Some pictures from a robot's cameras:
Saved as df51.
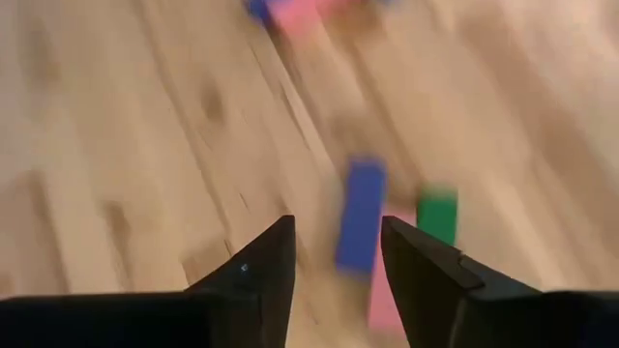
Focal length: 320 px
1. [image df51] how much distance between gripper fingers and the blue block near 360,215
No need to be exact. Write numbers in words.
four inches
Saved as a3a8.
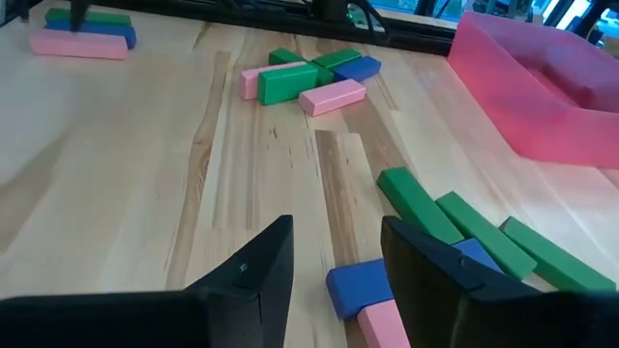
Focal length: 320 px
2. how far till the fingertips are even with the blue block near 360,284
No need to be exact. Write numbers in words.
two inches
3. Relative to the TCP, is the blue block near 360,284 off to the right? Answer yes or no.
yes
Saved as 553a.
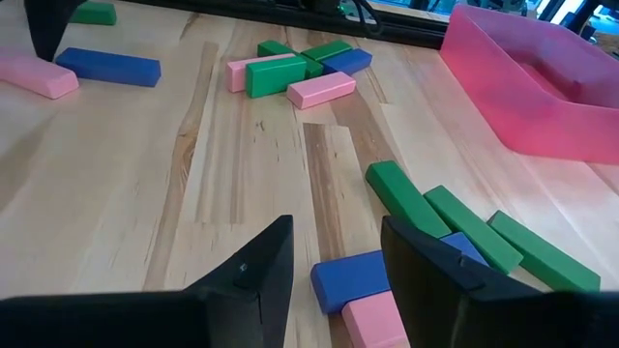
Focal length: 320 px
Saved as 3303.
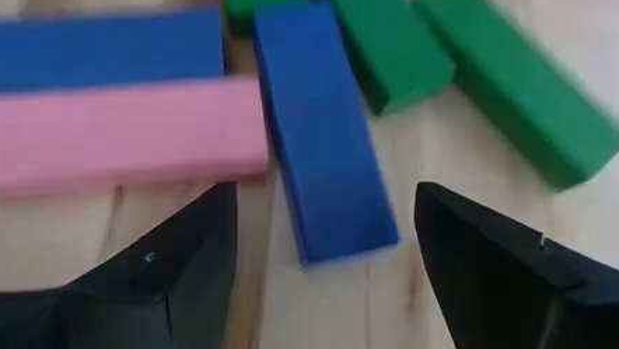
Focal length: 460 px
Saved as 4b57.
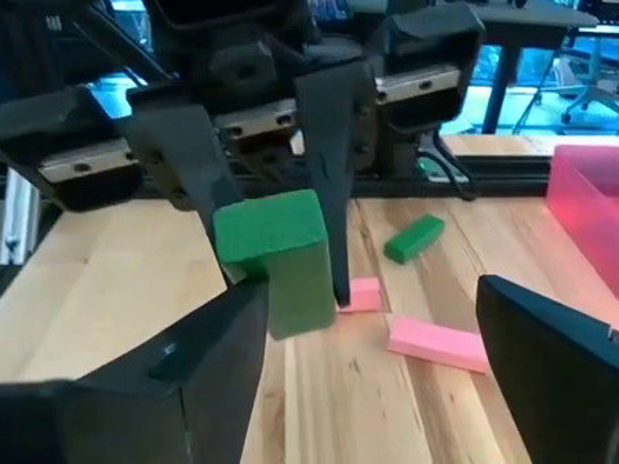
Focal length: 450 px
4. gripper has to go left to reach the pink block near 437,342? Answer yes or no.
no
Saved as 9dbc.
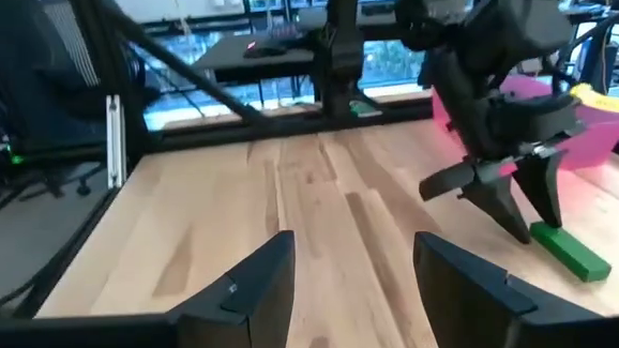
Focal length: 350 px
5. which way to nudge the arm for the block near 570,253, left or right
right
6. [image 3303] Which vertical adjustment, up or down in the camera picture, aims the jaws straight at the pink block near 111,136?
up
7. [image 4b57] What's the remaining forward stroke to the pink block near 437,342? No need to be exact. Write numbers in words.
seven inches
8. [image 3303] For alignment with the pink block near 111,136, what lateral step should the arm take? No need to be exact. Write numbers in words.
two inches to the left
